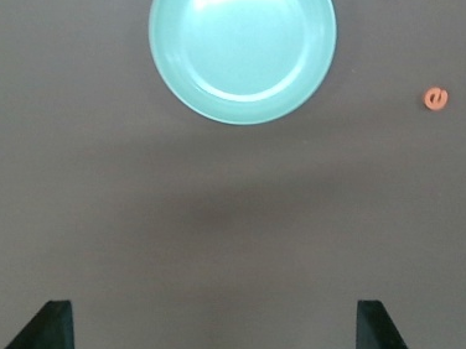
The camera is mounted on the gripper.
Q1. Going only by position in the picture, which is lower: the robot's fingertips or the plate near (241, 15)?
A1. The robot's fingertips

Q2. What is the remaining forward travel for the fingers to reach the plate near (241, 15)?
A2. About 14.8 in

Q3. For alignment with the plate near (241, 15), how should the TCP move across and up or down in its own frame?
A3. Right 0.1 in / up 6.1 in

